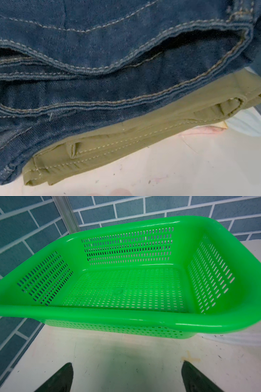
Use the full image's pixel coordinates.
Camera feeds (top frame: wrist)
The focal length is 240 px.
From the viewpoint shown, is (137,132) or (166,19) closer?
(166,19)

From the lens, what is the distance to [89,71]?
0.15 metres

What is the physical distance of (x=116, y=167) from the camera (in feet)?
0.62

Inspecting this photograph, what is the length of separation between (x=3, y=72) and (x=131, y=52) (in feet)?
0.26

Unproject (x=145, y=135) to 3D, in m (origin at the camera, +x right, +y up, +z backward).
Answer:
(0.010, -0.028, -0.197)

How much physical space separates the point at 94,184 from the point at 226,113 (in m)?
0.11

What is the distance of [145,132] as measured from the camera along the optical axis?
7.67 inches

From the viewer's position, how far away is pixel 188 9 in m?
0.15

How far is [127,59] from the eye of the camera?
0.507 feet

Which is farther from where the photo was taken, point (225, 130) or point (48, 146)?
point (225, 130)

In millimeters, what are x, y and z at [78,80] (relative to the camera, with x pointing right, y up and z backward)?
(-36, 11, -166)

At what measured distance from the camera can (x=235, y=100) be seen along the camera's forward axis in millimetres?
201

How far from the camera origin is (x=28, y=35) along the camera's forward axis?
0.15m

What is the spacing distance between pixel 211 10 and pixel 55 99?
98 mm

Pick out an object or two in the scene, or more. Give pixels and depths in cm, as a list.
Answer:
- folded dark blue denim skirt (93, 1): 19.8 cm
- folded olive-khaki skirt (130, 135): 18.9 cm

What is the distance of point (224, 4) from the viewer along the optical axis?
153 mm

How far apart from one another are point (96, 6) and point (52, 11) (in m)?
0.04
